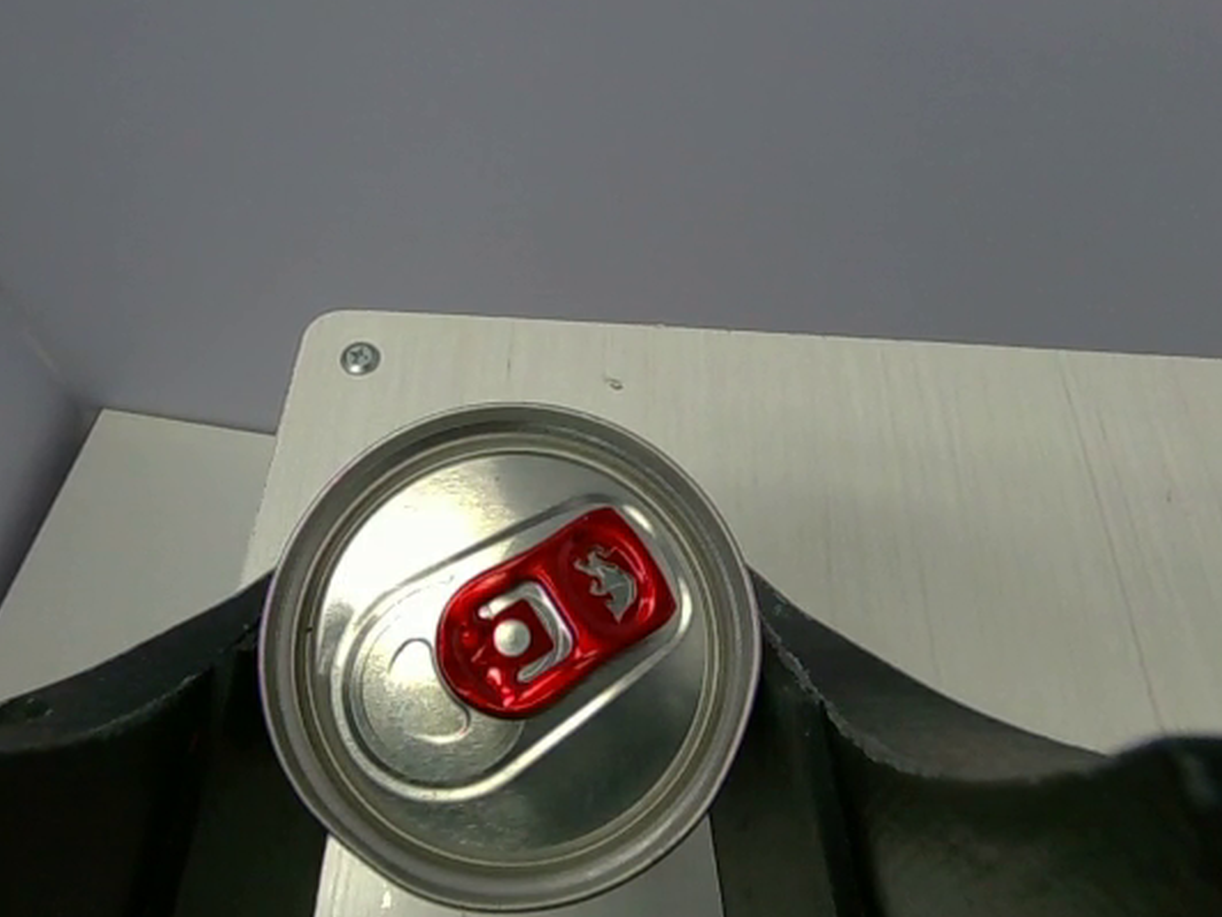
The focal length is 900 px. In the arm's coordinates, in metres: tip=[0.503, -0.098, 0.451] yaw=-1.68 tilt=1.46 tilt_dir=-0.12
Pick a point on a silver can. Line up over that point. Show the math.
Silver can: at (513, 683)
Where the gripper would land: (530, 553)
Error right in the picture ≈ -0.001 m
Error up in the picture ≈ -0.033 m
Picture right, in the arm's axes = (cos(yaw), sin(yaw)) = (cos(-1.68), sin(-1.68)) = (-0.109, -0.994)
Picture up, in the arm's axes = (-sin(yaw), cos(yaw)) = (0.994, -0.109)
Move = error right × picture right + error up × picture up = -0.001 × (-0.109, -0.994) + (-0.033) × (0.994, -0.109) = (-0.033, 0.005) m
Goal = tip + move = (0.503, -0.098) + (-0.033, 0.005) = (0.470, -0.093) m
Distance to move = √((-0.033)² + 0.005²) = 0.033 m
Lined up before moving (within 0.02 m)? 0.033 ≥ 0.02, so no
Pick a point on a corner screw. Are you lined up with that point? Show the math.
Corner screw: at (361, 357)
Where the gripper would land: (530, 553)
Error right in the picture ≈ -0.054 m
Error up in the picture ≈ 0.109 m
Picture right, in the arm's axes = (cos(yaw), sin(yaw)) = (cos(-1.68), sin(-1.68)) = (-0.109, -0.994)
Picture up, in the arm's axes = (-sin(yaw), cos(yaw)) = (0.994, -0.109)
Move = error right × picture right + error up × picture up = -0.054 × (-0.109, -0.994) + 0.109 × (0.994, -0.109) = (0.114, 0.042) m
Goal = tip + move = (0.503, -0.098) + (0.114, 0.042) = (0.617, -0.056) m
Distance to move = √(0.114² + 0.042²) = 0.121 m
Lined up (within 0.02 m)? 0.121 ≥ 0.02, so no
